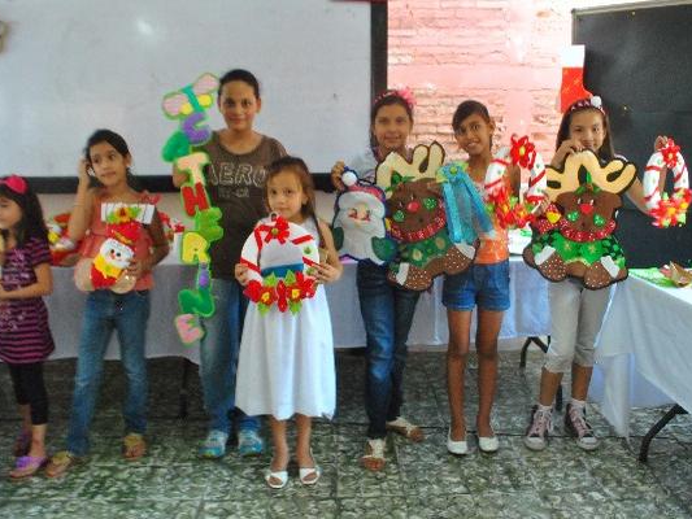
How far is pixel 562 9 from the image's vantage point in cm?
423

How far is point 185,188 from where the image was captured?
8.57 feet

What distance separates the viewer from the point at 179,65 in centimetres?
387

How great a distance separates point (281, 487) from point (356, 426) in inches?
25.1

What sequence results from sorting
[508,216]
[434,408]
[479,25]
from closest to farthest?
[508,216] < [434,408] < [479,25]

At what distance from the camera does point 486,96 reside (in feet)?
14.0

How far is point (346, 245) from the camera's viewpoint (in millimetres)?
2686

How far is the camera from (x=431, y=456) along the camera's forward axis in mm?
2863

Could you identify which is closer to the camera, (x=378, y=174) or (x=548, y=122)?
(x=378, y=174)

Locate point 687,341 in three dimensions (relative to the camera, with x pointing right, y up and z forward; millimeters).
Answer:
(1178, -284, 2477)

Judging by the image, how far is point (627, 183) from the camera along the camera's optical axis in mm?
2661

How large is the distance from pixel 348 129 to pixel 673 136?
1696 mm

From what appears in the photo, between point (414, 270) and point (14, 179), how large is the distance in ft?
4.90

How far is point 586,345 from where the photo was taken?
9.50 feet

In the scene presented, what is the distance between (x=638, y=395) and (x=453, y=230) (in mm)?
1239

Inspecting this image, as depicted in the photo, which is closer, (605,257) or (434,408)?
(605,257)

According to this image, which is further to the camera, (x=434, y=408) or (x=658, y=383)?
(x=434, y=408)

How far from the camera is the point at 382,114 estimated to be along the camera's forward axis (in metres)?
2.66

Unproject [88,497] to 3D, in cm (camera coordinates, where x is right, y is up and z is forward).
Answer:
(-92, -85, 255)

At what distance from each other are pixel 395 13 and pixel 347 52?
460 mm

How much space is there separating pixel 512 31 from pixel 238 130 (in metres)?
2.20

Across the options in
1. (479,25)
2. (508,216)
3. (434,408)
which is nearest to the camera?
(508,216)

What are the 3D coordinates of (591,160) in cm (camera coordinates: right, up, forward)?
(91, 37, 265)
